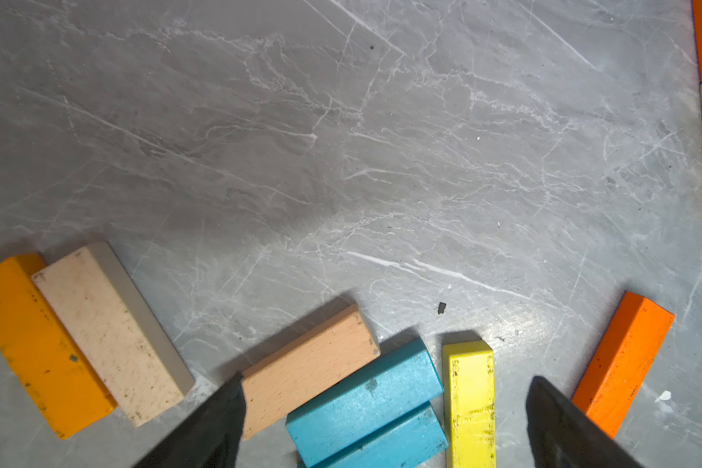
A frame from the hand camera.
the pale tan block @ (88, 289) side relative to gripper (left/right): left
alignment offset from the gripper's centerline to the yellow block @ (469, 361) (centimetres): right: 4.9 and down: 6.8
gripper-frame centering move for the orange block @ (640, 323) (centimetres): right: 16.6 and down: 6.0
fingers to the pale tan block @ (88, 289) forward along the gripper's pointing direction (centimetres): 6.0
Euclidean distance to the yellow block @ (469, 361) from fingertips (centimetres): 10.8
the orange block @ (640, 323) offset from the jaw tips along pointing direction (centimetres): 8.9
